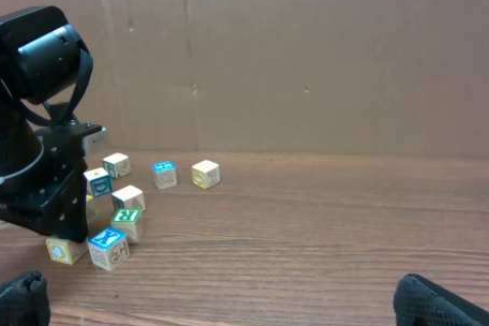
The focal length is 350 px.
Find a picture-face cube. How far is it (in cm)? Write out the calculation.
Pixel: (100, 187)
Opposite edges: (95, 168), (101, 195)
Span in the image = sqrt((101 - 95)**2 + (195 - 168)**2) = 28 px
Actual span ~ 4.0 cm
Depth = focal length * actual span / span in the image = 350 * 4.0 / 28 = 50.0 cm
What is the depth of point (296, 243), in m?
0.400
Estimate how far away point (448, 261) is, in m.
0.366
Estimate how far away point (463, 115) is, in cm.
55.6
